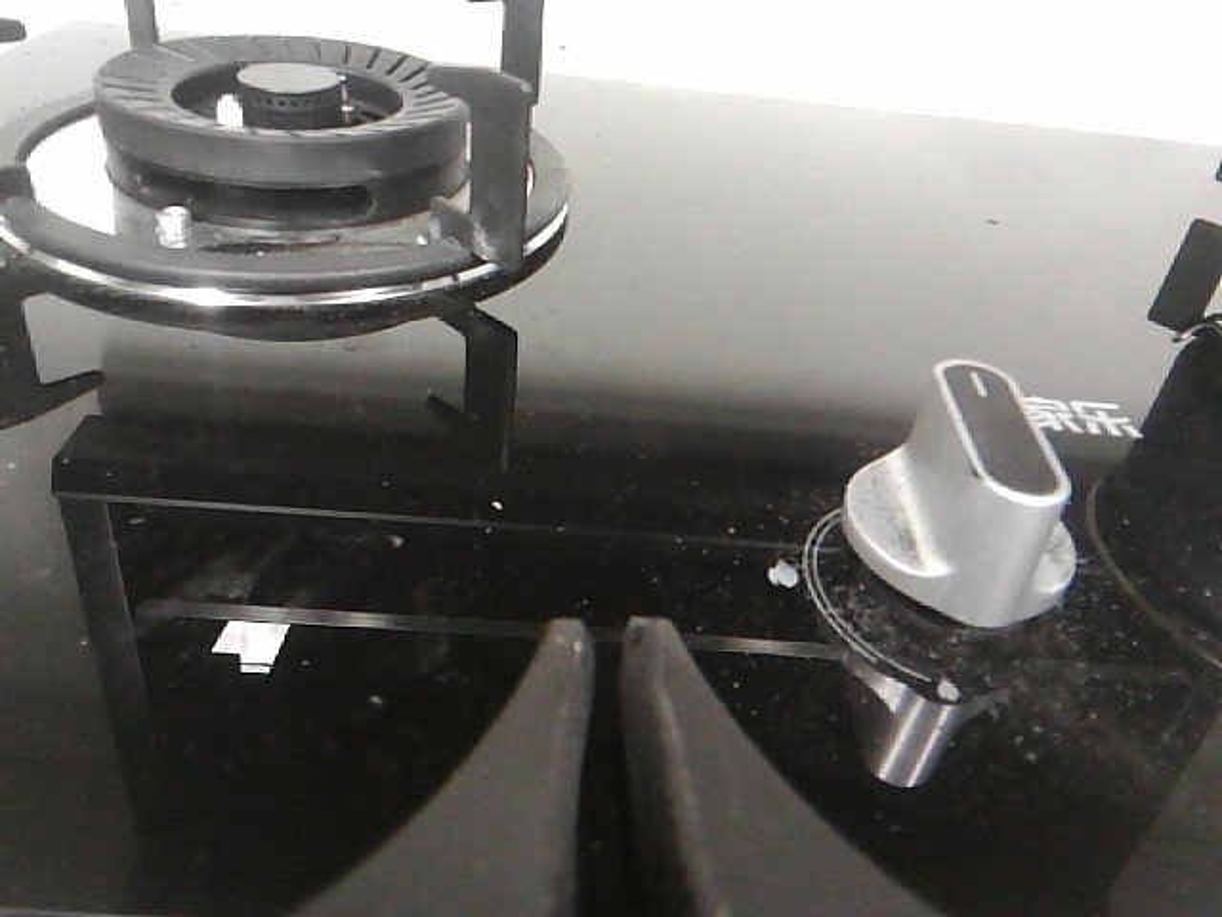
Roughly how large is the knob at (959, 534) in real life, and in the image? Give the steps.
Physical size ≈ 3.8 cm
Edges: (910, 600), (1040, 428)
Apparent size = √((1040 − 910)² + (600 − 428)²) = 216 px
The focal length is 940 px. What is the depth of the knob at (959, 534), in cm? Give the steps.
Distance = focal length × physical size ÷ apparent size = 940 × 3.8 ÷ 216 = 16.5 cm
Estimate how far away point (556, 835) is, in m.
0.070
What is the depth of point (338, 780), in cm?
14.5
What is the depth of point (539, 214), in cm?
30.4
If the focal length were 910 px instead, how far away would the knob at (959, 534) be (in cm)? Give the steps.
Distance = focal length × physical size ÷ apparent size = 910 × 3.8 ÷ 216 = 16.0 cm
